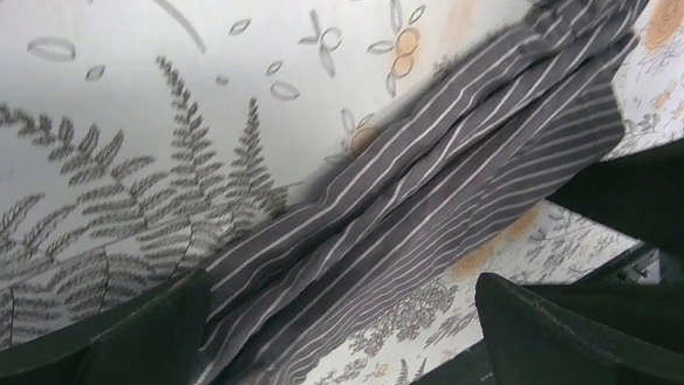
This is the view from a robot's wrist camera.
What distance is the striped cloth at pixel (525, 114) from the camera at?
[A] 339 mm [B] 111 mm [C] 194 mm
[C]
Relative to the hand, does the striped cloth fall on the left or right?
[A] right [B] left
[A]
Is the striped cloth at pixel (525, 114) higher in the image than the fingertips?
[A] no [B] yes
[B]
